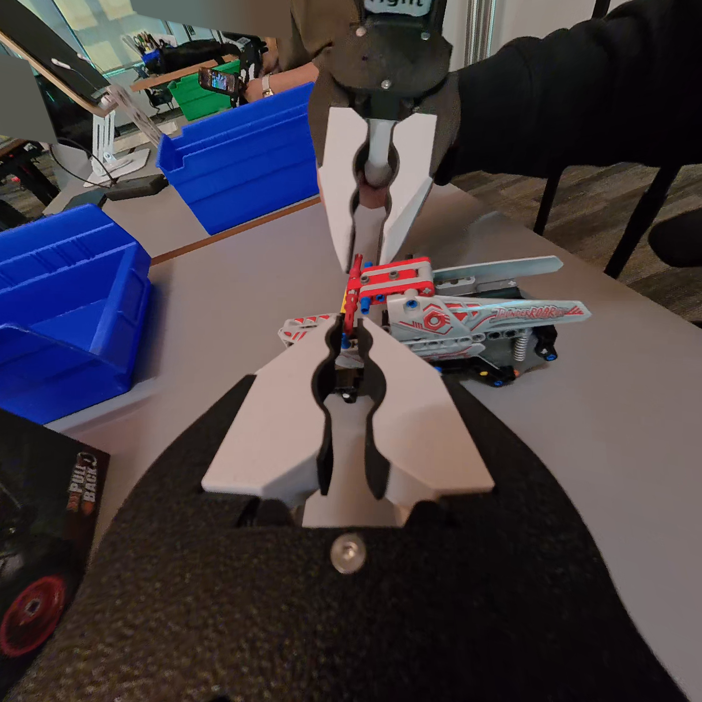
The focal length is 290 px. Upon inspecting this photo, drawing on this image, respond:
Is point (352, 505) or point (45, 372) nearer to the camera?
point (352, 505)

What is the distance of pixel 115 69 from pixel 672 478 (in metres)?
7.99

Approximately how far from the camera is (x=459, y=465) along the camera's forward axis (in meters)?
0.07

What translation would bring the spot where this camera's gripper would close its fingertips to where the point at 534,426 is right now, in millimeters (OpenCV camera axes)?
(115, 62, 32)

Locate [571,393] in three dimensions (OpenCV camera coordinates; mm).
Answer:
(144, 28, 192)

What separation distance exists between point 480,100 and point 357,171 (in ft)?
0.49

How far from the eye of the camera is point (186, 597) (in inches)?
1.76

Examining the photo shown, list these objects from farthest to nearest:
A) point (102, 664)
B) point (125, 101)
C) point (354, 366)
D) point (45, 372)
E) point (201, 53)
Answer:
point (201, 53)
point (125, 101)
point (45, 372)
point (354, 366)
point (102, 664)

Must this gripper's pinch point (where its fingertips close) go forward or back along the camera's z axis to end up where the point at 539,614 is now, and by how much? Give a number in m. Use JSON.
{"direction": "back", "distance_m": 0.109}

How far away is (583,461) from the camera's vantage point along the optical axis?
16.8 cm

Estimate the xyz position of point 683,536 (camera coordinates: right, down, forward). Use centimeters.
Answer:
(15.8, 8.8, 14.0)

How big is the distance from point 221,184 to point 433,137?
334 millimetres

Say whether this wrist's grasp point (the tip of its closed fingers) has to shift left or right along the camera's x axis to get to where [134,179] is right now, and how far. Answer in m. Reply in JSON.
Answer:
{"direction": "left", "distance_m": 0.487}

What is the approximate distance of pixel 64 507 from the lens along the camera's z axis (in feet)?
0.61

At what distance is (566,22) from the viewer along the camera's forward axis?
2.13m

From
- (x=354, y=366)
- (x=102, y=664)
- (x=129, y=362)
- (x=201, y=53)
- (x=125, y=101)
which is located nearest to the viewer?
(x=102, y=664)

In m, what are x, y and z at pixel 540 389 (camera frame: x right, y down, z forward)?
(0.127, 0.026, 0.198)

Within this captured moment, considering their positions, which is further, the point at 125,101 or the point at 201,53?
the point at 201,53

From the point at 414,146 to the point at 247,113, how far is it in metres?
0.50

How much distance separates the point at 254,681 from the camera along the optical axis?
0.04 meters

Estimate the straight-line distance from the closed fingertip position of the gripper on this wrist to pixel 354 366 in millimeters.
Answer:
31

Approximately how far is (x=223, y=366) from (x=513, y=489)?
0.850 ft

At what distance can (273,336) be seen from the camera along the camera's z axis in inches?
11.18

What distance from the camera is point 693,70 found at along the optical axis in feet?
0.74

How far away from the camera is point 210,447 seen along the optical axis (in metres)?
0.07

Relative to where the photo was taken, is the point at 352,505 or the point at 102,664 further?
the point at 352,505

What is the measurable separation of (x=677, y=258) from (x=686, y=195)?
5.988ft
